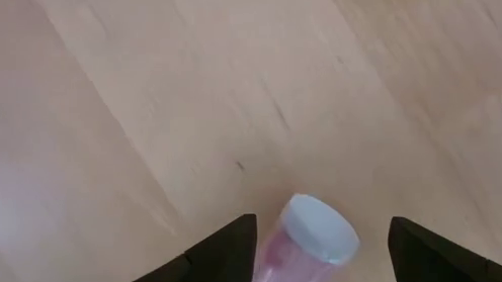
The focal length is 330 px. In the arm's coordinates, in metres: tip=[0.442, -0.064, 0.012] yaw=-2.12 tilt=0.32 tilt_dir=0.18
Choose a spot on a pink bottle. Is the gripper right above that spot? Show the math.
Pink bottle: at (310, 246)
Spot straight below the gripper: (328, 224)
Gap right in the image ~ -0.006 m
Gap up in the image ~ -0.009 m
Image right, in the arm's axes = (cos(yaw), sin(yaw)) = (cos(-2.12), sin(-2.12)) = (-0.522, -0.853)
Image up, in the arm's axes = (-sin(yaw), cos(yaw)) = (0.853, -0.522)
Move = gap right * image right + gap up * image up = -0.006 * (-0.522, -0.853) + (-0.009) * (0.853, -0.522) = (-0.005, 0.010) m
Target = tip + move = (0.442, -0.064) + (-0.005, 0.010) = (0.437, -0.054) m
Length of the move = sqrt((-0.005)**2 + 0.010**2) = 0.011 m
Lined up (within 0.02 m)? 0.011 < 0.02, so yes
